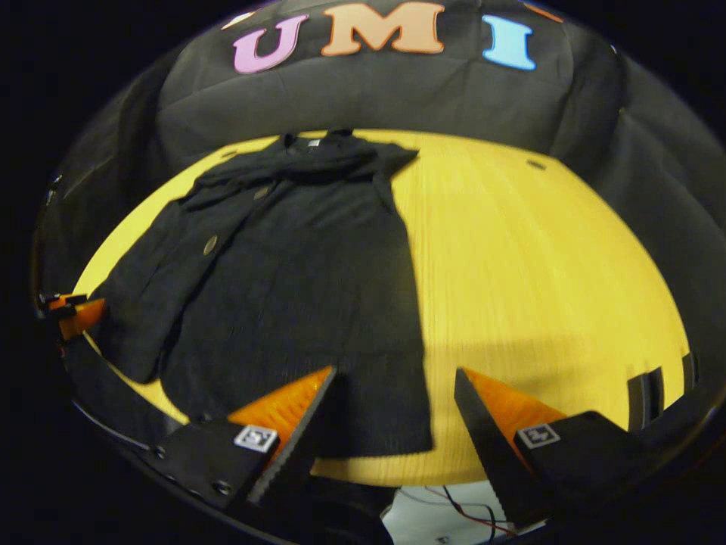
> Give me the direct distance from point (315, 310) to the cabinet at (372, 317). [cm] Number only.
Can't see any cabinet.
> At which pixel can you see the table, and how far away, in cm?
(532, 288), 20.0 cm
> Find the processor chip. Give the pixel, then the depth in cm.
Not found.
